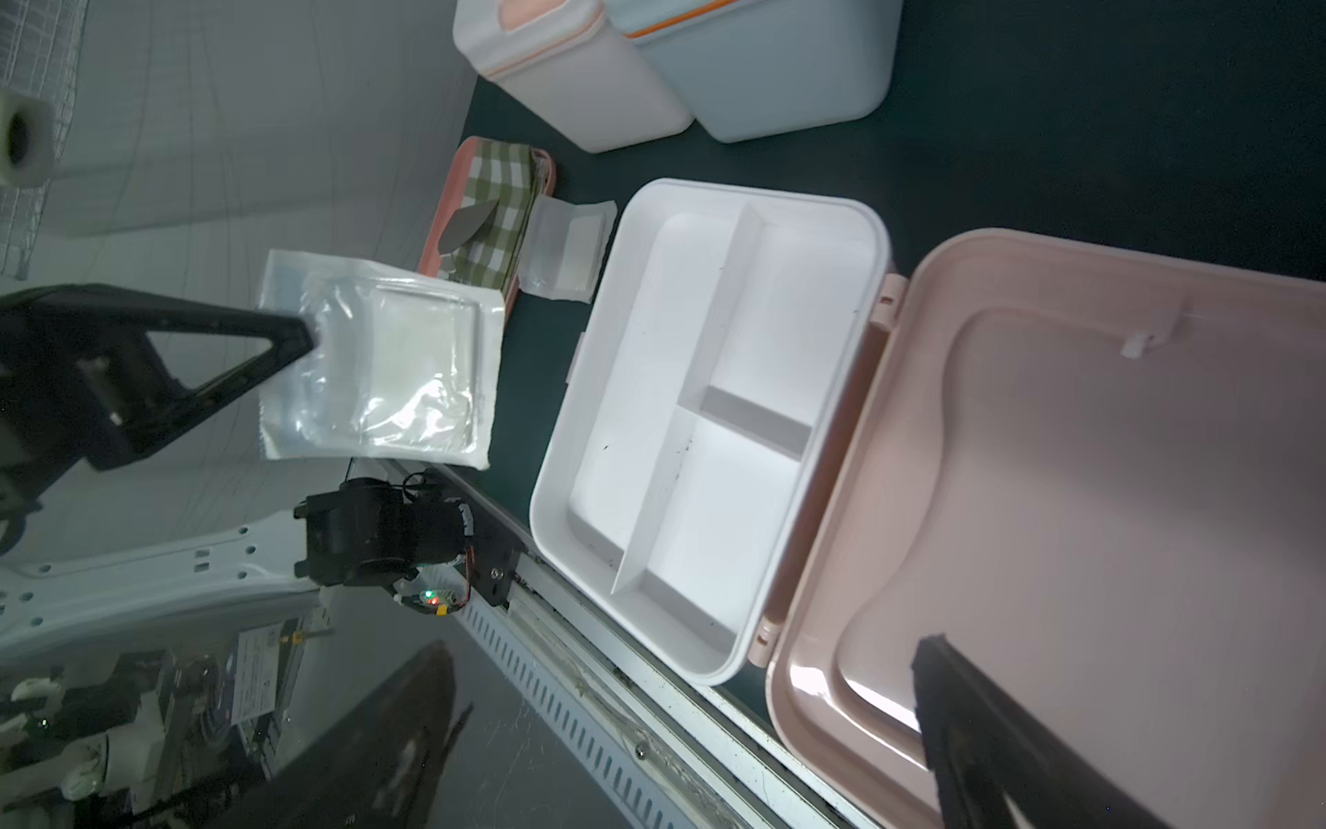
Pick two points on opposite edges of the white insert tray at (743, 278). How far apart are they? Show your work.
Physical span ~ 21.7 cm
Edge pixels: (617, 620), (773, 192)
Span in the image = sqrt((773 - 617)**2 + (620 - 192)**2) = 456 px
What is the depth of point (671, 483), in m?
0.263
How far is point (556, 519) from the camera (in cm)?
30.3
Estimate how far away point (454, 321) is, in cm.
25.3
